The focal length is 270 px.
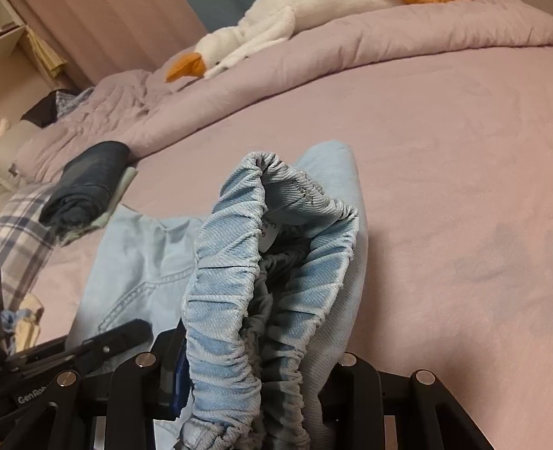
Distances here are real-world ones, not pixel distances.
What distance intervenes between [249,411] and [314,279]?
0.04 metres

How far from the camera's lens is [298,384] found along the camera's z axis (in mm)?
70

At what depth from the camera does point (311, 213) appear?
8.4 cm

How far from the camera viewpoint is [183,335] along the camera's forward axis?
82 mm

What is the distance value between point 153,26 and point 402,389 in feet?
4.29

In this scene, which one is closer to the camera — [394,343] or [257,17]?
[394,343]

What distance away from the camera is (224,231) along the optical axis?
7.1 centimetres

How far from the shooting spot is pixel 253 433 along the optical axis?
0.07m

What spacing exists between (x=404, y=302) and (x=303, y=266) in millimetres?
79

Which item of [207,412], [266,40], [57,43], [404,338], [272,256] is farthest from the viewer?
[57,43]

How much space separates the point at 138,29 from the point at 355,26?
1.00 m

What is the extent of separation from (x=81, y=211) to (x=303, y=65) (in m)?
0.45

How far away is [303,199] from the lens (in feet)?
0.27

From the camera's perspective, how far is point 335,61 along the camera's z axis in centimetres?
36.9

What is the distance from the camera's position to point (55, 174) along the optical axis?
0.59m

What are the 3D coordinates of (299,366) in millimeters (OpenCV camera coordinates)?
(8, 42, 73)

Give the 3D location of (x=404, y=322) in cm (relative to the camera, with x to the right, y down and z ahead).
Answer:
(6.7, 4.9, 12.5)

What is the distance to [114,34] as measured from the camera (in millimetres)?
833

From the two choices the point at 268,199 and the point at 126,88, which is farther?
the point at 126,88

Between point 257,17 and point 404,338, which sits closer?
point 404,338

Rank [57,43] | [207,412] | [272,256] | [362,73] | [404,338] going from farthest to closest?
[57,43] > [362,73] > [404,338] > [272,256] > [207,412]

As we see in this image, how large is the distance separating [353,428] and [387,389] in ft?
0.07

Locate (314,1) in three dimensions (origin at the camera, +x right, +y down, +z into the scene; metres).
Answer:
(0.093, -0.457, 0.420)
